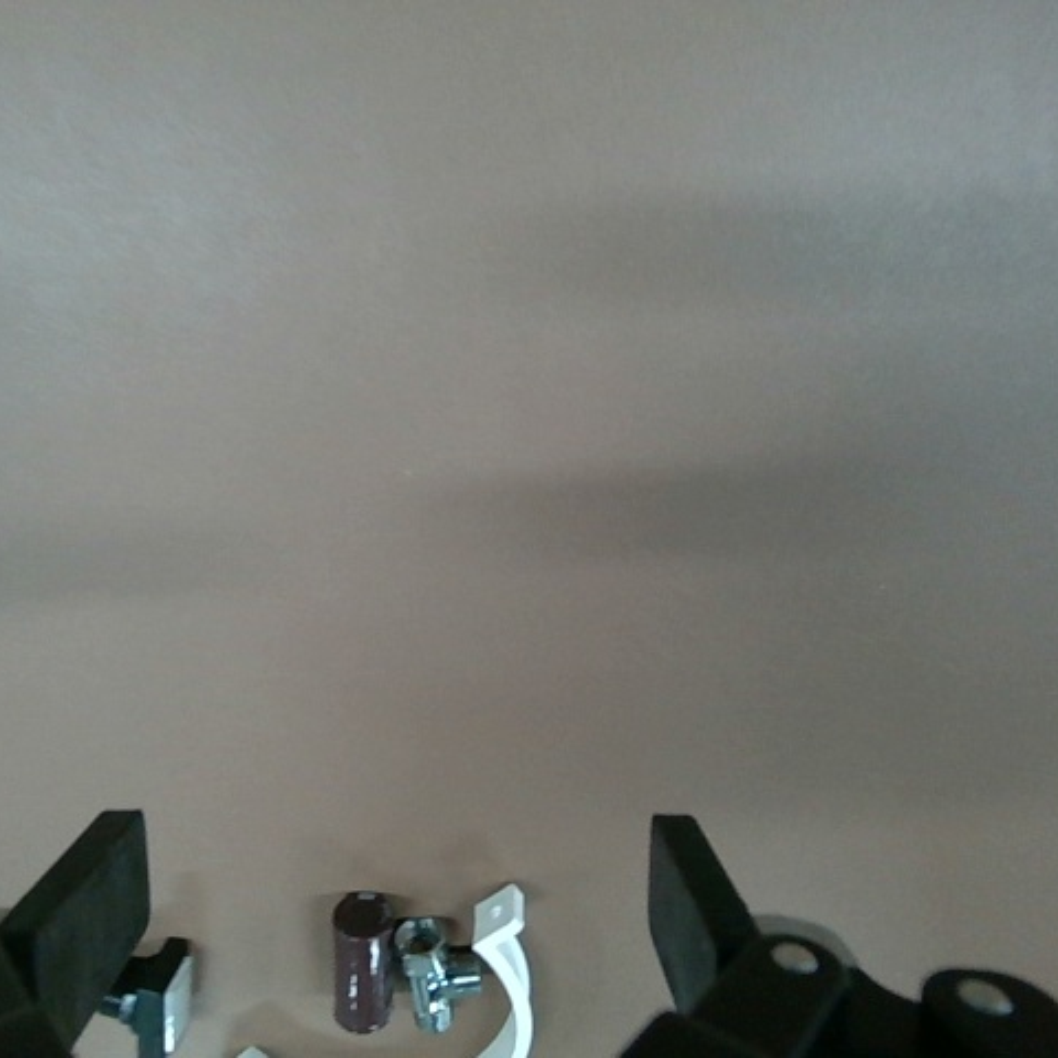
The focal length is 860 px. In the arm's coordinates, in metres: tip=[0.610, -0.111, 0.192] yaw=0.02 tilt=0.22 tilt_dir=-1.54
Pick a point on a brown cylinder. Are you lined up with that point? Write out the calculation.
Brown cylinder: at (362, 986)
Spot straight below the gripper: (425, 546)
Offset right in the picture ≈ -0.035 m
Offset up in the picture ≈ -0.209 m
Picture right, in the arm's axes = (cos(yaw), sin(yaw)) = (cos(0.02), sin(0.02)) = (1.000, 0.020)
Picture up, in the arm's axes = (-sin(yaw), cos(yaw)) = (-0.020, 1.000)
Move = offset right × picture right + offset up × picture up = -0.035 × (1.000, 0.020) + (-0.209) × (-0.020, 1.000) = (-0.031, -0.210) m
Goal = tip + move = (0.610, -0.111) + (-0.031, -0.210) = (0.579, -0.321) m
Length of the move = √((-0.031)² + (-0.210)²) = 0.212 m
Lined up (within 0.02 m)? 0.212 ≥ 0.02, so no
